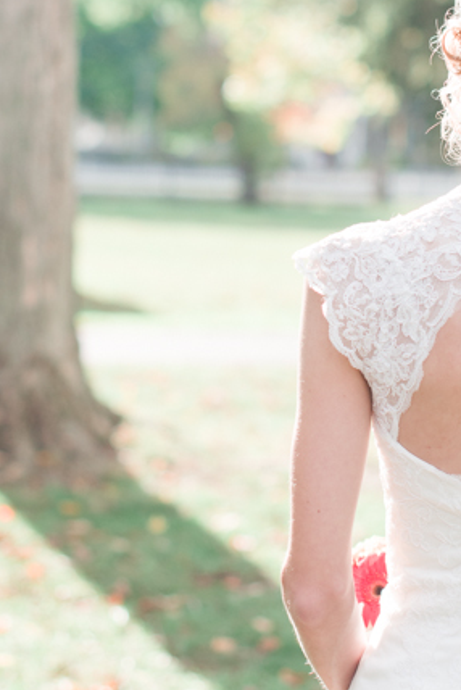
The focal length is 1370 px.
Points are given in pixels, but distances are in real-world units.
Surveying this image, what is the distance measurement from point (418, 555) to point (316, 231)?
93.1 feet

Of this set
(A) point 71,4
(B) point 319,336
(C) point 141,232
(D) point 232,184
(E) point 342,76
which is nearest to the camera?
(B) point 319,336

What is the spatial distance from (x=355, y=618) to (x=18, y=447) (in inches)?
235

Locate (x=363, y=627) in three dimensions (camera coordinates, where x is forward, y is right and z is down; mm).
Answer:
(2125, 202, 422)

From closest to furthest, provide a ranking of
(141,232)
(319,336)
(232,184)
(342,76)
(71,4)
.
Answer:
(319,336) → (71,4) → (141,232) → (342,76) → (232,184)

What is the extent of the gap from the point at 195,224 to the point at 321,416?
29.6 metres

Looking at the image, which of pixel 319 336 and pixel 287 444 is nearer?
pixel 319 336

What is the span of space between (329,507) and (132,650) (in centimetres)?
382

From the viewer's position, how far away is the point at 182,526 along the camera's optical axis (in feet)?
23.8

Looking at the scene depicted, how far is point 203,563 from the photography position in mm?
6683

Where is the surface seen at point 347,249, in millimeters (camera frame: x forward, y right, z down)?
(1876, 161, -132)

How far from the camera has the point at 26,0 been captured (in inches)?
302

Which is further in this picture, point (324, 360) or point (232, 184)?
point (232, 184)

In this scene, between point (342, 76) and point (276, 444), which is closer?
point (276, 444)

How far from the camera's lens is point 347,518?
6.41ft

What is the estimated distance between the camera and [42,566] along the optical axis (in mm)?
6507

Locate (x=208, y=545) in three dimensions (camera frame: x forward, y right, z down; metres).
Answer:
(6.96, -0.10, 0.98)

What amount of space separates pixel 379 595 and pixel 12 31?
6.02 metres

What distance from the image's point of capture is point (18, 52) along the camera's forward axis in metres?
7.71

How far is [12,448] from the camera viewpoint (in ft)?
25.9

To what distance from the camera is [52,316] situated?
7.97m

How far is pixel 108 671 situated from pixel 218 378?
18.7 feet

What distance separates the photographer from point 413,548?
1971 millimetres
